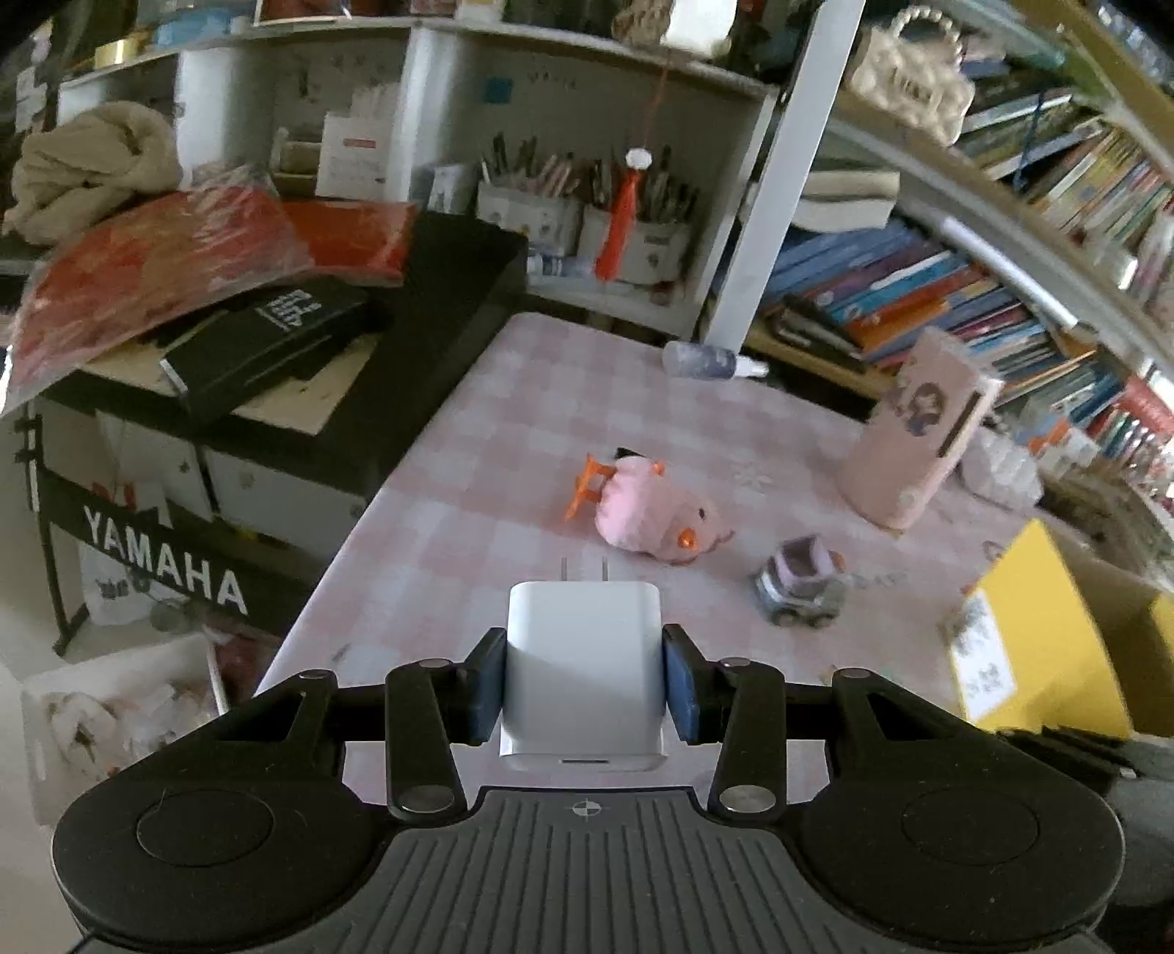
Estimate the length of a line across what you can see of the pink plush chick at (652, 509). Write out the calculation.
Actual size ≈ 4.5 cm
Endpoints: (640, 551), (664, 475)
Size in pixels = √((664 - 640)² + (551 - 475)²) = 80 px
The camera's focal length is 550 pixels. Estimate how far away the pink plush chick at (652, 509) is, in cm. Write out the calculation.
Distance = focal length × actual size / size in pixels = 550 × 4.5 / 80 = 30.9 cm
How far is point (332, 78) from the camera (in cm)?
59.9
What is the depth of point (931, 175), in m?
0.47
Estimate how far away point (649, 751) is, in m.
0.11
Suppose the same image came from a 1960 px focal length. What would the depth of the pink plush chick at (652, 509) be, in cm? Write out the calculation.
Distance = focal length × actual size / size in pixels = 1960 × 4.5 / 80 = 110.2 cm
